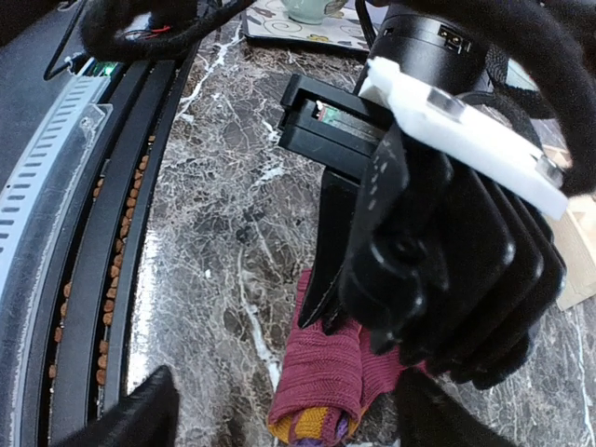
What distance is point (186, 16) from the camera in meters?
0.329

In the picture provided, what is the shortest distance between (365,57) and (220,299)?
37.6cm

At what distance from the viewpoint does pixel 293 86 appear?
10.5 centimetres

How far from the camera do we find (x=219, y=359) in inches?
5.90

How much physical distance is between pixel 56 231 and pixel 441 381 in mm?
255

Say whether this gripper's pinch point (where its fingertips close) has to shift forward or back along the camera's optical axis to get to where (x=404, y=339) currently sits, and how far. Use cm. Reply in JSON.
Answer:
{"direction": "back", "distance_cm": 5.5}

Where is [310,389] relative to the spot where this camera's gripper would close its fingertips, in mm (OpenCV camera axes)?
(8, 16, 25)

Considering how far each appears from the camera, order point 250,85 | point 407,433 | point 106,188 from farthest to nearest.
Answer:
point 250,85 > point 106,188 > point 407,433

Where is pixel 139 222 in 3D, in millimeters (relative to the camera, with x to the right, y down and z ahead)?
(-95, -1, 186)

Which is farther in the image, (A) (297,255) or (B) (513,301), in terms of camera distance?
(A) (297,255)

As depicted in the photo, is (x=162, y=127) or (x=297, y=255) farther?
(x=162, y=127)

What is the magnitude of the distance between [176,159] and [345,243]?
157mm

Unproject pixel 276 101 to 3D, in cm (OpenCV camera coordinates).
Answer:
(-1.2, -11.4, 28.3)

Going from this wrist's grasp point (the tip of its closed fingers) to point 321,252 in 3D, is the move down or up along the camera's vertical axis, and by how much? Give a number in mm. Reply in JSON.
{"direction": "up", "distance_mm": 41}

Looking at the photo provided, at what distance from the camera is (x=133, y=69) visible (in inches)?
11.20

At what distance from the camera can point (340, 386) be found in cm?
11.8

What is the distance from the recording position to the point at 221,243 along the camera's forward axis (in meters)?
0.189

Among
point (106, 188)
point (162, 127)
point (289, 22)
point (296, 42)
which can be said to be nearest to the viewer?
point (106, 188)

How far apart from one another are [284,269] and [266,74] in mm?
226

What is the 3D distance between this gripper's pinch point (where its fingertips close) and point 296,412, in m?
0.033

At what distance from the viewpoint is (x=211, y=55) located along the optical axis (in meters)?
0.322

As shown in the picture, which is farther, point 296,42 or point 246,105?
point 296,42

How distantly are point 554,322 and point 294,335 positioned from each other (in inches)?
9.03

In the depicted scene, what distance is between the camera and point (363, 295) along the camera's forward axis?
3.9 cm

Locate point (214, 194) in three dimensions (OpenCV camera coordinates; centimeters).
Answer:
(-5.0, -2.0, 20.9)

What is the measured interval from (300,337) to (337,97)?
0.104 m

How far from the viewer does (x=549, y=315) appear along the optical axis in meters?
0.199
